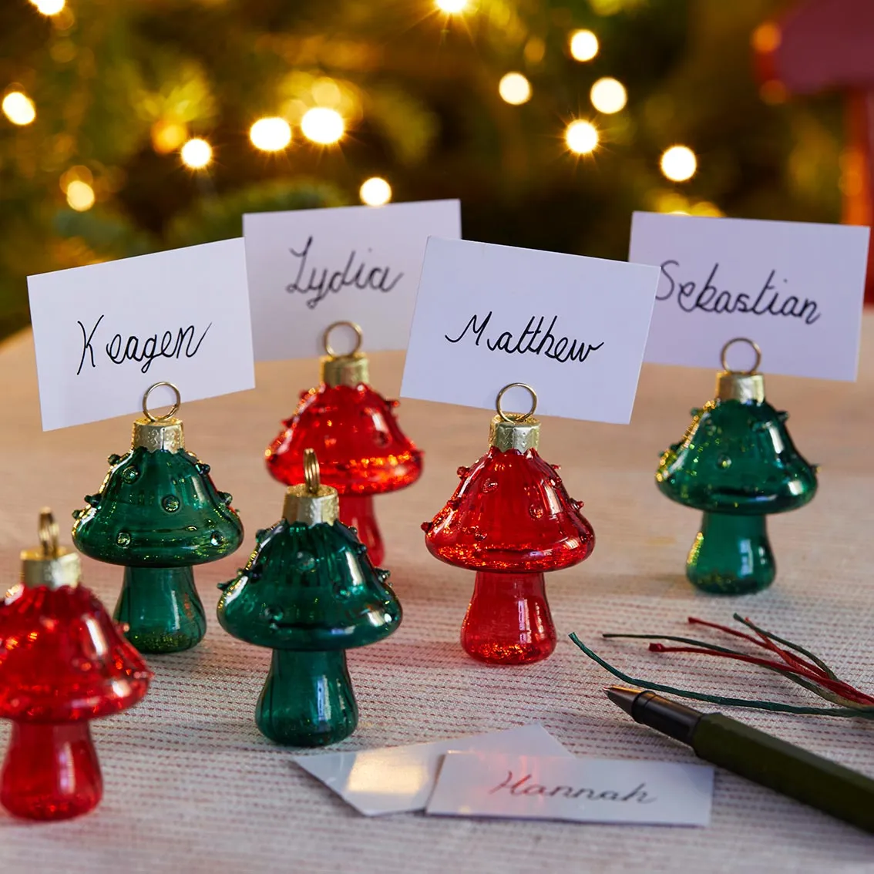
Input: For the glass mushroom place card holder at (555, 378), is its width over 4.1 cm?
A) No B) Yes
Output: B
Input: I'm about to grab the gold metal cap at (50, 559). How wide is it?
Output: 1.1 cm
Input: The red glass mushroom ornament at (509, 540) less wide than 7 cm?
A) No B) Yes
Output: B
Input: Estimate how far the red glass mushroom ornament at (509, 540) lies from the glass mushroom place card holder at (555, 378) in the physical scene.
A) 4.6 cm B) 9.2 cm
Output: A
